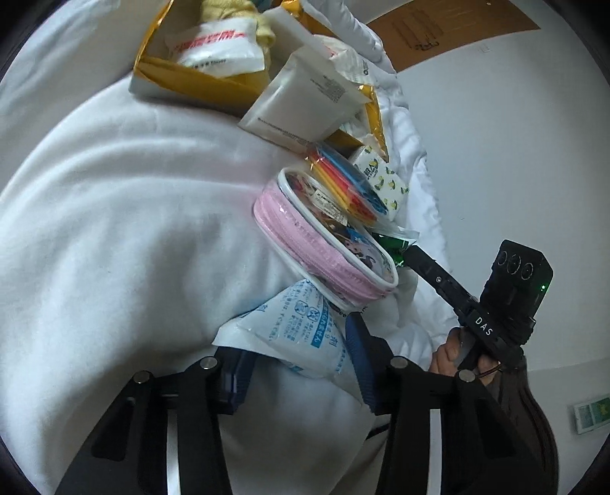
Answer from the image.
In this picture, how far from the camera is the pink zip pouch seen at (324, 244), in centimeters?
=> Around 11.7cm.
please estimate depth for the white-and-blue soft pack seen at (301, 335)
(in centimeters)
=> Around 10.1cm.
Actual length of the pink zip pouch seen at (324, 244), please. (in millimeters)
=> Around 91mm.
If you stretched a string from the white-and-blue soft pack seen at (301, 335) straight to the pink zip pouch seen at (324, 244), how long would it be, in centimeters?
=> Around 4.6cm.
